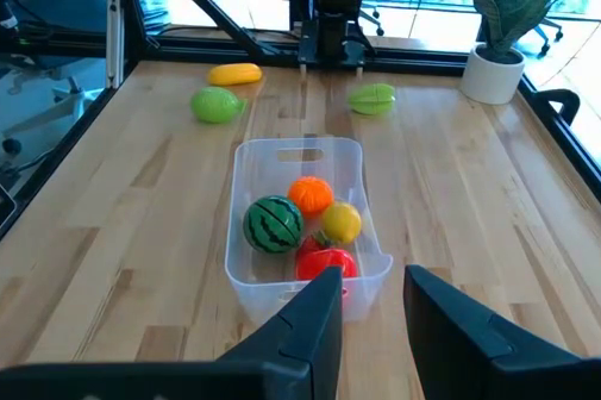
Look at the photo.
How wide does the striped watermelon measure? Round it. Answer in a sentence.
I'd say 0.06 m.
Quick one: depth of the striped watermelon? Round it. Tell me briefly.
Roughly 0.39 m.
